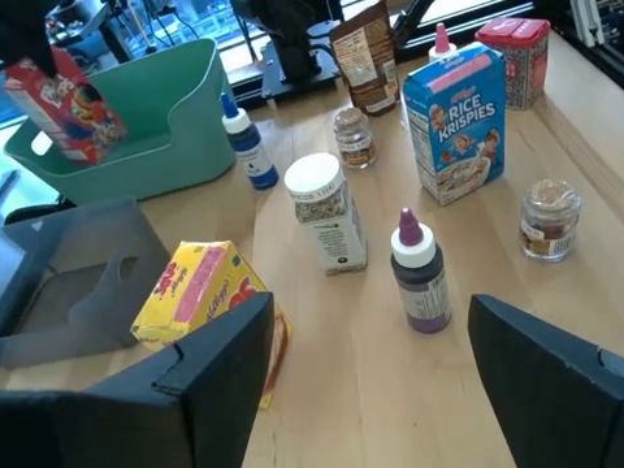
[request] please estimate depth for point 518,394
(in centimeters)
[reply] 8.0 centimeters
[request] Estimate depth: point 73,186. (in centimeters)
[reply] 54.5 centimeters
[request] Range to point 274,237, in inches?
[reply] 17.9 inches
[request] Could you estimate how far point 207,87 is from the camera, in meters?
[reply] 0.488 meters
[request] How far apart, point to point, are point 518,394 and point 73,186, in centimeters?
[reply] 58.5 centimeters
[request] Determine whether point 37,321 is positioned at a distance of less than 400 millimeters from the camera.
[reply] No
